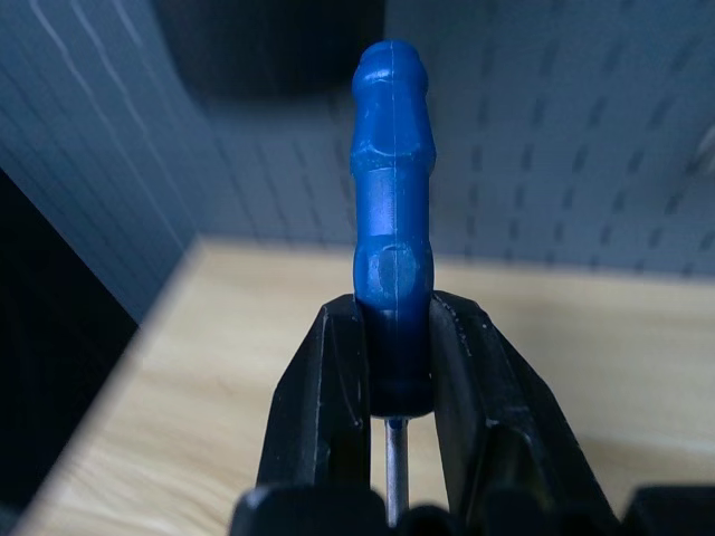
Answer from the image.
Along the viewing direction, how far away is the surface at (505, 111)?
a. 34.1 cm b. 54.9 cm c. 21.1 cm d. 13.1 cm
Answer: c. 21.1 cm
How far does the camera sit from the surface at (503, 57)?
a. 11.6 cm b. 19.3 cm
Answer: b. 19.3 cm
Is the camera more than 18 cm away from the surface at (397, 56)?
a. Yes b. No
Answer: b. No
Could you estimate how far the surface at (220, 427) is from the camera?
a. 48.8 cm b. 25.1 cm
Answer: b. 25.1 cm
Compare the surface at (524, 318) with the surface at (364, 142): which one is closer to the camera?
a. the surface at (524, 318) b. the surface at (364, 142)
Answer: b. the surface at (364, 142)
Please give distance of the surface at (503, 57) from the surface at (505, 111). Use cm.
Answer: 2.6 cm
